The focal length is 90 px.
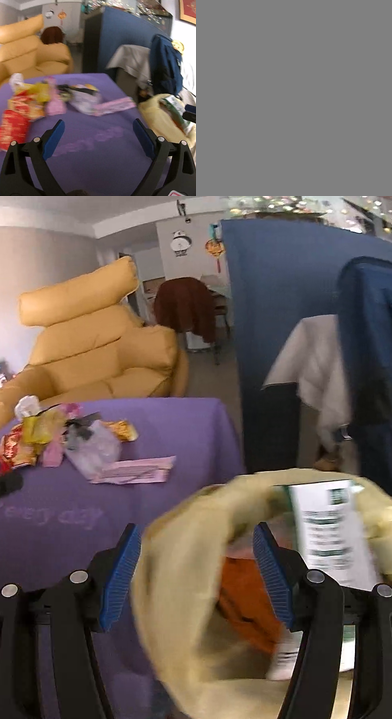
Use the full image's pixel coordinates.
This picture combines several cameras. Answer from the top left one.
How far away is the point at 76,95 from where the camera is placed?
0.229 metres

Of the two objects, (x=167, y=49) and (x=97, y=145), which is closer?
(x=97, y=145)

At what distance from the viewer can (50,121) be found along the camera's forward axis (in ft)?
0.653

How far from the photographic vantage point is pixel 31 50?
0.656 metres

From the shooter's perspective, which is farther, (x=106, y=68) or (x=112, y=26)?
(x=106, y=68)

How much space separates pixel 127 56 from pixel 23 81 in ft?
1.970

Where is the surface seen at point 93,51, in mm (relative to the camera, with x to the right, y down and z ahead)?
(-37, -359, 652)

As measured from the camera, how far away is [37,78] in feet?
1.083

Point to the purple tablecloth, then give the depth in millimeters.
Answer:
[99, 158], 150 millimeters

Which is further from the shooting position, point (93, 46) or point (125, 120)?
point (93, 46)

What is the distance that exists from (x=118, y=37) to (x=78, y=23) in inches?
155.97

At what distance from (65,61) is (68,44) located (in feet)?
9.441

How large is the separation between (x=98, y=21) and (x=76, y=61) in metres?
1.938

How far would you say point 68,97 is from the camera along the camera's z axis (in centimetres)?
23.6

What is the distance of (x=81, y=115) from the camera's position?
229mm

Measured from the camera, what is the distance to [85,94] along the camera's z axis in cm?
24.5

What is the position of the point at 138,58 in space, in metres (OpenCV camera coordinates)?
(0.234, -0.225, 0.458)

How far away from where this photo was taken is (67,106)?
0.245 meters
